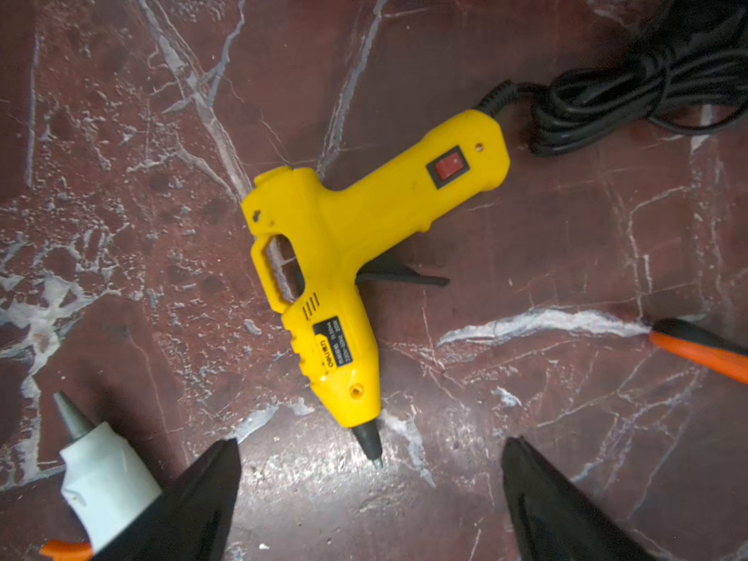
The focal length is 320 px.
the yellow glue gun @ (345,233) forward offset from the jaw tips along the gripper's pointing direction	6.4 centimetres
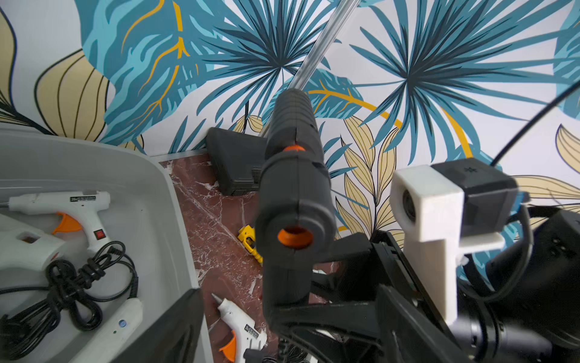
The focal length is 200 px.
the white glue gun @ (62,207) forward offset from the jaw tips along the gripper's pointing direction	19.3 centimetres
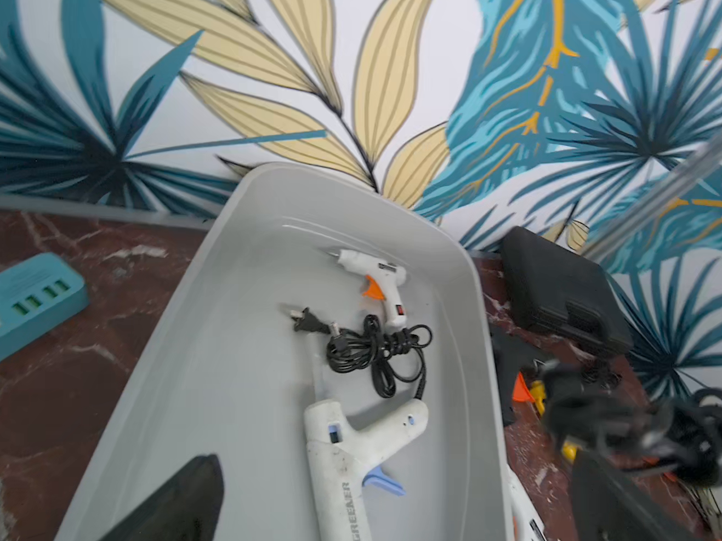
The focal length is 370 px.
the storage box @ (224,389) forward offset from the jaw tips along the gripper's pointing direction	20.7 centimetres
